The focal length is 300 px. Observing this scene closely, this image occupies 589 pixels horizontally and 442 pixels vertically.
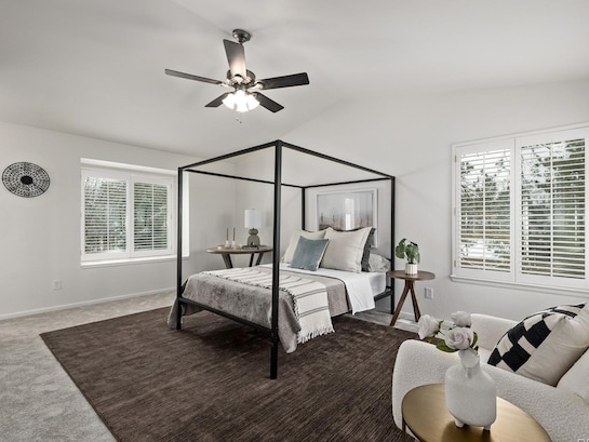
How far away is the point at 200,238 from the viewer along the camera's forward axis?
228 inches

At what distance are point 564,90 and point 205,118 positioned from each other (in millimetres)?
4218

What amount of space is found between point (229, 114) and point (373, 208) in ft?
8.19

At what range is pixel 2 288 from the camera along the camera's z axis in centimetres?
384

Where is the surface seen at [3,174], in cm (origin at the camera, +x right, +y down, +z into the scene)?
(-357, -57, 382)

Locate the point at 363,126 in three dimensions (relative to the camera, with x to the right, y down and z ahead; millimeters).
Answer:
(1013, -1369, 4390)

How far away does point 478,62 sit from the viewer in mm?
2739

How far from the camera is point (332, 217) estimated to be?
15.4 ft

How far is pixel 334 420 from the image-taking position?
1848 millimetres

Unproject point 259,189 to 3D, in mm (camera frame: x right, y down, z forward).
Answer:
(-663, -607, 5885)

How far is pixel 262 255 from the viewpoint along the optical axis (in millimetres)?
5446

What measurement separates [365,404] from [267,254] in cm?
402

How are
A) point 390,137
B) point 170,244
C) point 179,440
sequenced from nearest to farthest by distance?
point 179,440 → point 390,137 → point 170,244

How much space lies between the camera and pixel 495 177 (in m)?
3.26

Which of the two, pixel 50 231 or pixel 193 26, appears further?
pixel 50 231

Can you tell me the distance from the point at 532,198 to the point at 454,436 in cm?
292

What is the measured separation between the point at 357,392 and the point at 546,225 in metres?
2.49

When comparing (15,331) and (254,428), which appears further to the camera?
(15,331)

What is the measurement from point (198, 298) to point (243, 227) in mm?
3007

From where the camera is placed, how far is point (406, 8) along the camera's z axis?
2.15 meters

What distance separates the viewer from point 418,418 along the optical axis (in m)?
1.08

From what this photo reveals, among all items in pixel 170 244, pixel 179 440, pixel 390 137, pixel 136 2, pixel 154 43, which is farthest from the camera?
pixel 170 244

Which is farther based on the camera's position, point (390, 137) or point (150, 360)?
point (390, 137)
